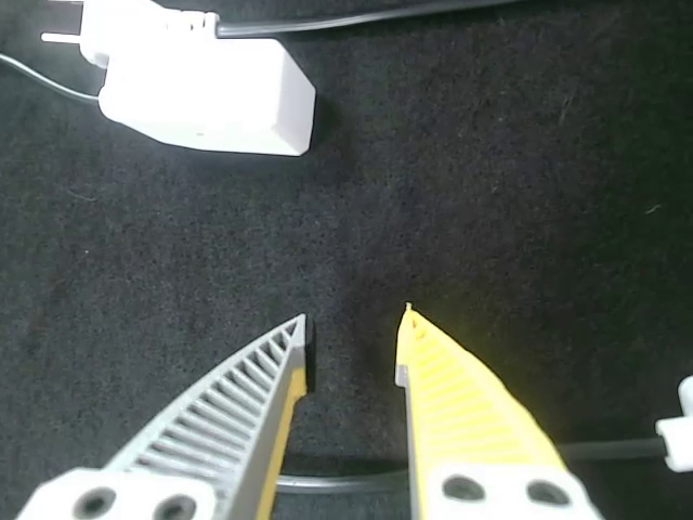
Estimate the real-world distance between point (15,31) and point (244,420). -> 22.5 cm.
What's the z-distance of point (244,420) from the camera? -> 9.5 cm.
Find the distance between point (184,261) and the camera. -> 18.9 cm.
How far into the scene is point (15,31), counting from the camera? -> 22.0 cm.
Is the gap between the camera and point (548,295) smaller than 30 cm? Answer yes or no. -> Yes.
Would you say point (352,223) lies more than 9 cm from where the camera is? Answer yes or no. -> Yes.
